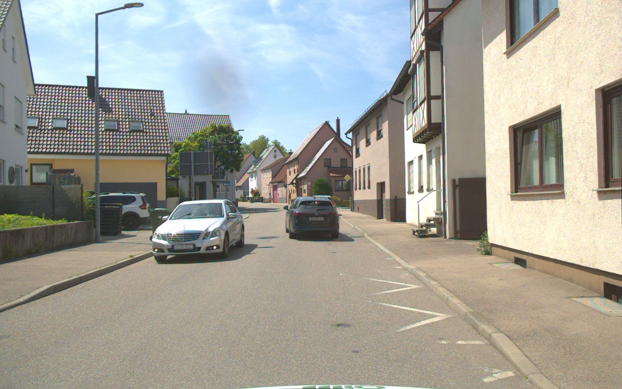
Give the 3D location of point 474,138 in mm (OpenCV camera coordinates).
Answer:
(5084, -1608, 16753)

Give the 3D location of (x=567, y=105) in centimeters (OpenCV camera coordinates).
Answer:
(391, -127, 814)

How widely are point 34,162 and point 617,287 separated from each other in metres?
31.8

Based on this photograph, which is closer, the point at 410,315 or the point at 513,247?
the point at 410,315

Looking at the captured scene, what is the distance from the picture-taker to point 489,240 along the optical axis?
12279mm

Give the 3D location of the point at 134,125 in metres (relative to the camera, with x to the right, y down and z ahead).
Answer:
(-11.95, -4.13, 34.46)

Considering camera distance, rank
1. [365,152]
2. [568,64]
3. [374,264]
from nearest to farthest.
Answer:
[568,64] < [374,264] < [365,152]

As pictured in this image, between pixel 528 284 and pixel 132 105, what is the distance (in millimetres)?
32447

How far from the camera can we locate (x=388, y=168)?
97.1ft

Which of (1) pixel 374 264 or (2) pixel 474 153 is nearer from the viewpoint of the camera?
(1) pixel 374 264

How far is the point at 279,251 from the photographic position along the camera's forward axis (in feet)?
48.2

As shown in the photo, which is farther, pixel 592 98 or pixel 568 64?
pixel 568 64

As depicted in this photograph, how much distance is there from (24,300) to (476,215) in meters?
12.8

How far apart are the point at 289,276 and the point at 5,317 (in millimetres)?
4685

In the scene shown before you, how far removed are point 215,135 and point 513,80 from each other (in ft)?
141

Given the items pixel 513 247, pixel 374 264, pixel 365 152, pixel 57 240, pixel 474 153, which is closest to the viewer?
pixel 513 247

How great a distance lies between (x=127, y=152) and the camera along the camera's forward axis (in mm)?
32202

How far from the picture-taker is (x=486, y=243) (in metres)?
12.2

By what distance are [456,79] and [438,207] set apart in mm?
4336

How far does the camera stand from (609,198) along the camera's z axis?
7.01 m

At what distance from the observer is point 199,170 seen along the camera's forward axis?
113 feet

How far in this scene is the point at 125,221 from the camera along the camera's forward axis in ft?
78.0

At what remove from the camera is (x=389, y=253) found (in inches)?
544
